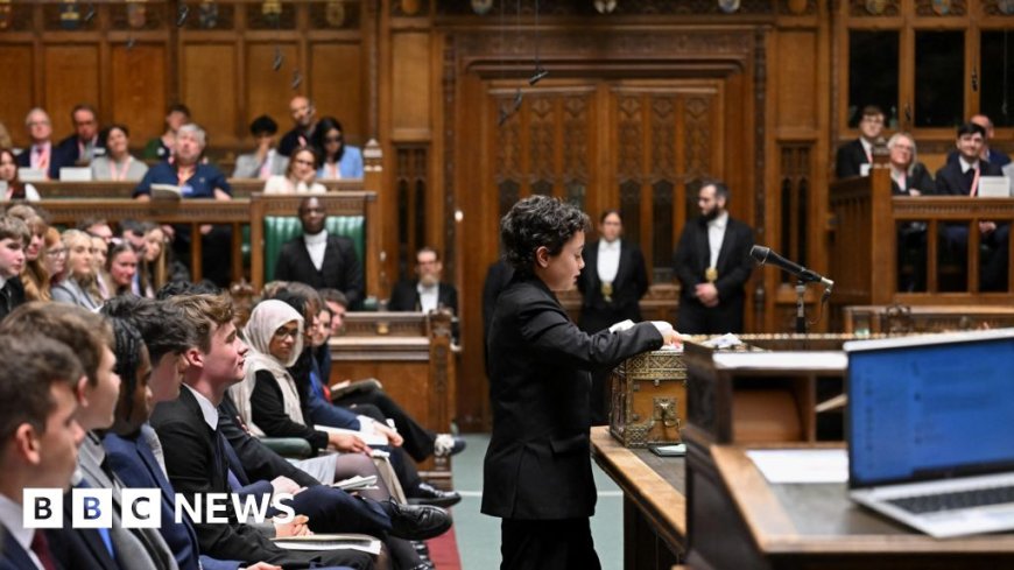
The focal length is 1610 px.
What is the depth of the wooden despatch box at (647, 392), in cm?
459.8
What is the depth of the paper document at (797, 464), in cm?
276.2
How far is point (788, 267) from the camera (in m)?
4.645
